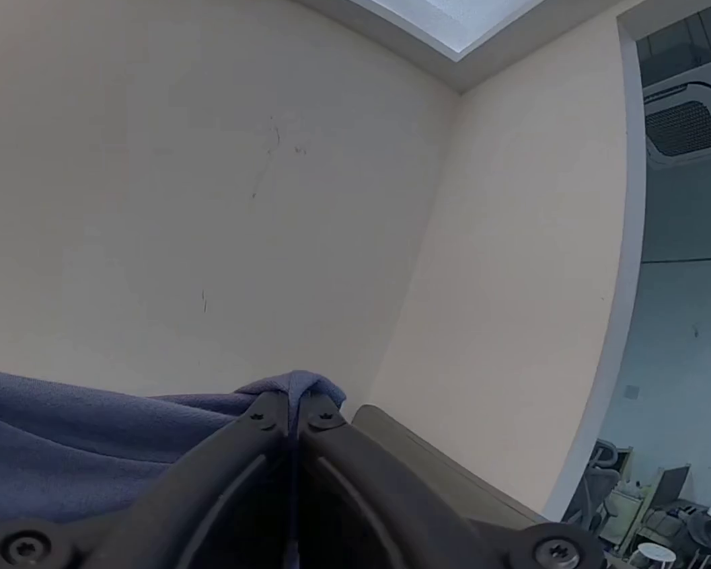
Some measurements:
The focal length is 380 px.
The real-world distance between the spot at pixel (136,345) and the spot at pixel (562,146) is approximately 143 centimeters.
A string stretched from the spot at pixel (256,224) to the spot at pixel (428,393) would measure 77 centimeters.
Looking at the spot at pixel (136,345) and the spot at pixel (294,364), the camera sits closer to the spot at pixel (136,345).
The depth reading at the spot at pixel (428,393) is 113 centimeters.
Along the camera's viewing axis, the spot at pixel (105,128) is 99 centimeters out.
